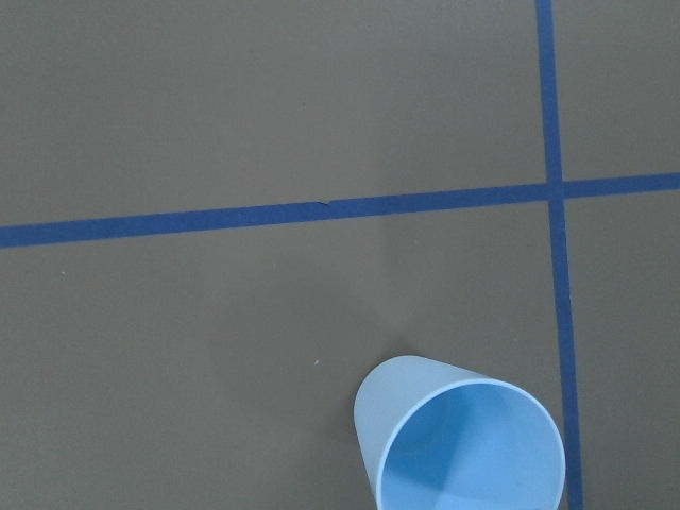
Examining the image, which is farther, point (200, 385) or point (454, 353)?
point (454, 353)

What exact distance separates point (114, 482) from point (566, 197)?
0.29m

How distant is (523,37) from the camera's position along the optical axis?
277mm

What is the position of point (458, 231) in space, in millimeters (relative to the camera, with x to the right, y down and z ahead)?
(66, -14, 274)

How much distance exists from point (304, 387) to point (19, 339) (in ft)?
0.46

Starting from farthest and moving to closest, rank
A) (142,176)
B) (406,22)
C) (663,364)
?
(663,364)
(406,22)
(142,176)

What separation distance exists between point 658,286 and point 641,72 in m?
0.13

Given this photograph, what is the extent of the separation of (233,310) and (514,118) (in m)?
0.19

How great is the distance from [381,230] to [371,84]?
3.04 inches

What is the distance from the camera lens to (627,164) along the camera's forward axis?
29.3 centimetres

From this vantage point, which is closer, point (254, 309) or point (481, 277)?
point (254, 309)

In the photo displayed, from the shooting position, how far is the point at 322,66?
0.26 metres

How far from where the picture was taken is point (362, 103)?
0.26 m

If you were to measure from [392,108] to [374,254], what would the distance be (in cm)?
7.9

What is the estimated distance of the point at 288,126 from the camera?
254 mm

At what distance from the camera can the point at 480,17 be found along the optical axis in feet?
0.89

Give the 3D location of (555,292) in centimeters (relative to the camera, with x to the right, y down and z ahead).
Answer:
(12.5, 2.1, 28.6)

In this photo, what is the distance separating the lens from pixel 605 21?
0.29 m

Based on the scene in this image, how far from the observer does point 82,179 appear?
0.774 feet

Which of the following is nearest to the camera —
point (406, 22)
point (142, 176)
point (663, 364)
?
point (142, 176)

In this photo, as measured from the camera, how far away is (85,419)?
240mm

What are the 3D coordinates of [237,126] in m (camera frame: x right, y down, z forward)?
(-0.052, -0.066, 0.249)
